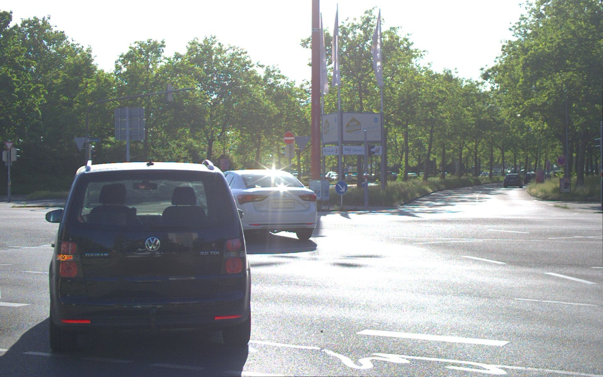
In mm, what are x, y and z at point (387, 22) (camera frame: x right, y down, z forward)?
(5065, -9248, 61730)

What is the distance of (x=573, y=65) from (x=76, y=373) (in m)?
53.7

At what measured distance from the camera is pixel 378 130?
185ft

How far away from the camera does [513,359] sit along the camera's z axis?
900cm

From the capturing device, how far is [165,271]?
8.38m

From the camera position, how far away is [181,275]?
8.41 m

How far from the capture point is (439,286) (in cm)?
1383

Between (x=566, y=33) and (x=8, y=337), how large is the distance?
51.6 meters

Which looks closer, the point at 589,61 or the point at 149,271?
the point at 149,271

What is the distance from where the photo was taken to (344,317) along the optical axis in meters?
11.2

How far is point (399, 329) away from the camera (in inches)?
411

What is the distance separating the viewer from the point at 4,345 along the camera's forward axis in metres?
9.66

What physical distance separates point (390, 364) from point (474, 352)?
0.95 meters

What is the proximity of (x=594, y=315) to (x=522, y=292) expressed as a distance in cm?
191

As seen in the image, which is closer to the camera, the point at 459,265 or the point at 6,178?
the point at 459,265

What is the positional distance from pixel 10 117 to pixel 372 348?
67032 millimetres

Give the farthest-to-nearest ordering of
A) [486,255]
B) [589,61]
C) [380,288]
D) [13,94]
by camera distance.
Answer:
[13,94] > [589,61] > [486,255] > [380,288]

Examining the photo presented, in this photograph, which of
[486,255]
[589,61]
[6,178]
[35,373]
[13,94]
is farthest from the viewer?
[6,178]

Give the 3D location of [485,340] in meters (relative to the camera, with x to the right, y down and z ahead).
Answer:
(1.72, 1.43, 9.94)

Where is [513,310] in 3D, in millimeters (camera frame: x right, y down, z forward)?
(2324, 1363, 11707)

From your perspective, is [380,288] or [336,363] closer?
[336,363]

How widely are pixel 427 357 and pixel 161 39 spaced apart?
71974 millimetres

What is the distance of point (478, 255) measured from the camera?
18.6 meters
